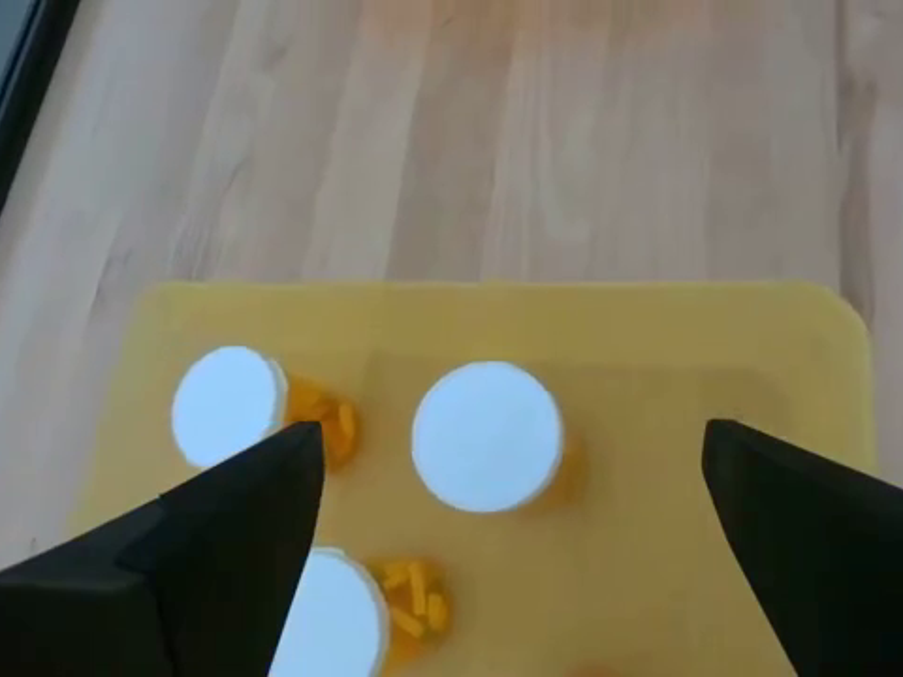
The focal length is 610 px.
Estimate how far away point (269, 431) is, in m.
0.203
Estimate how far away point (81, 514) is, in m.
0.306
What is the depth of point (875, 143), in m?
0.227
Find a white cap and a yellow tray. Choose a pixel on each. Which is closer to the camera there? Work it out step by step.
White cap: pixel (488, 433), depth ≈ 17.6 cm
Yellow tray: pixel (597, 582), depth ≈ 21.6 cm
Comparison: 17.6 < 21.6
Closer: white cap
